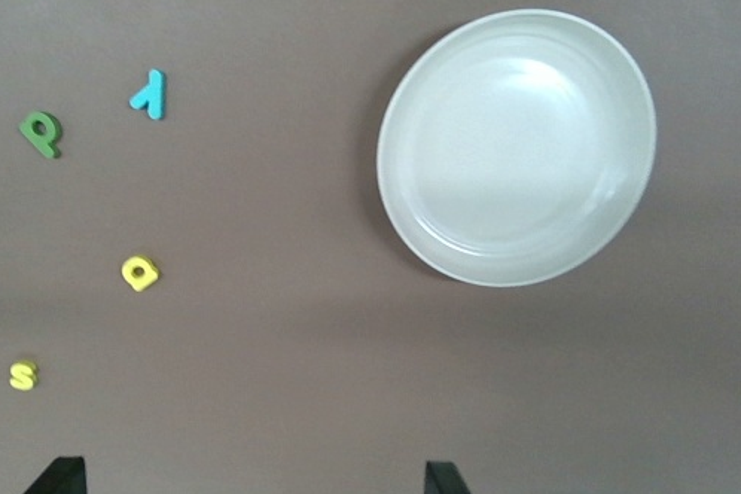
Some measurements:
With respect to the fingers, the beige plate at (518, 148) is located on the right.
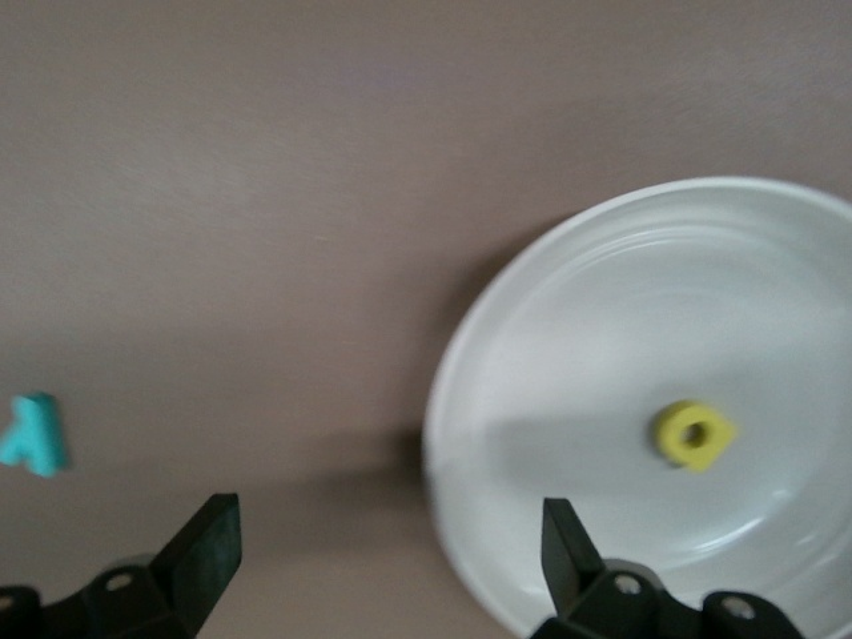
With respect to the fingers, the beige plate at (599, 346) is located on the right.
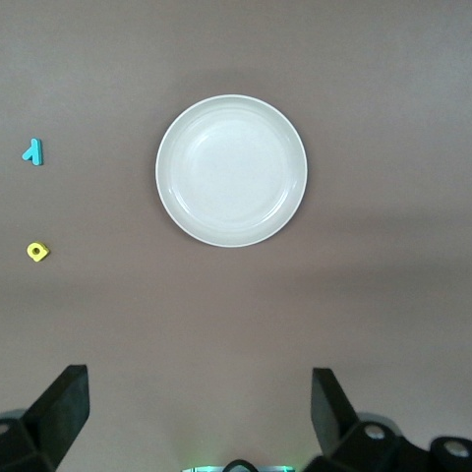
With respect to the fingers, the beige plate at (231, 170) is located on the right.
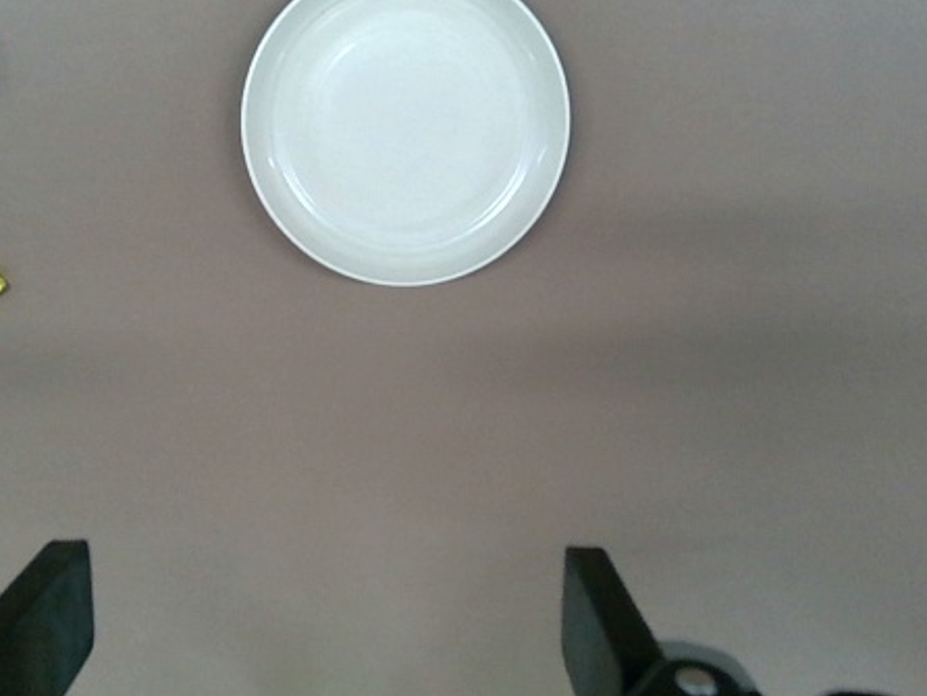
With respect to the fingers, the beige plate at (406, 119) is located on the right.
